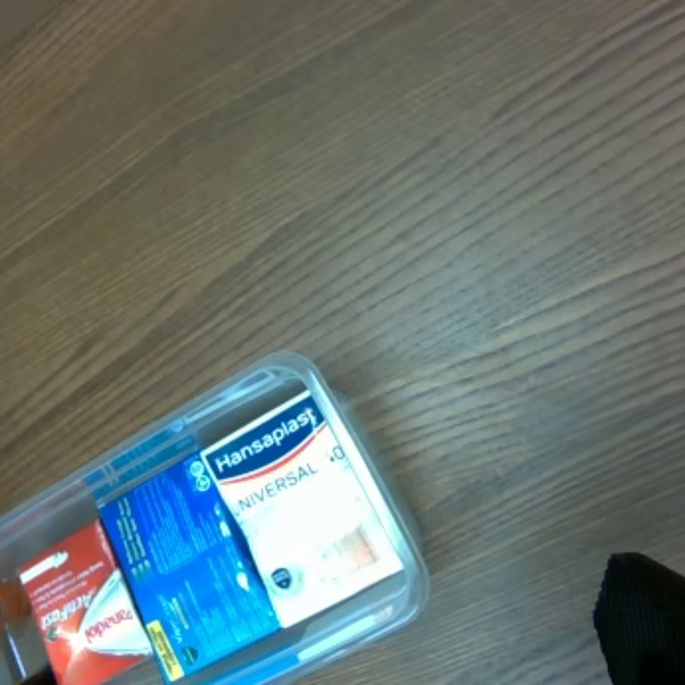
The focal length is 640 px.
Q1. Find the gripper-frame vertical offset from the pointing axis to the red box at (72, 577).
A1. 0.222 m down

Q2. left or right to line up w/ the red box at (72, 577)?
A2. left

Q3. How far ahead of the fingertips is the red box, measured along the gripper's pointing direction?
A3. 0.233 m

